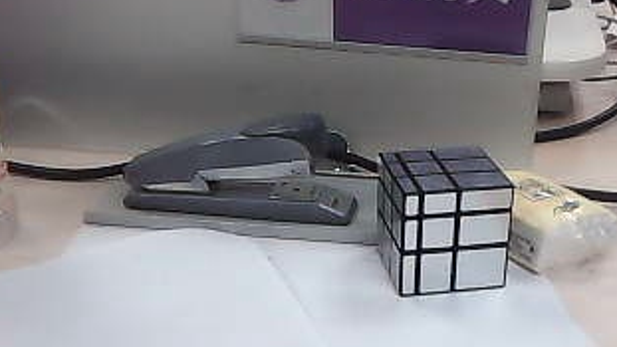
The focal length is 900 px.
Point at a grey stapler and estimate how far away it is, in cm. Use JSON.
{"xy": [246, 173], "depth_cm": 51.8}
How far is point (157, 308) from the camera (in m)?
0.441
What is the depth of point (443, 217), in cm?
44.2
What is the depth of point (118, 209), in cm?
53.0
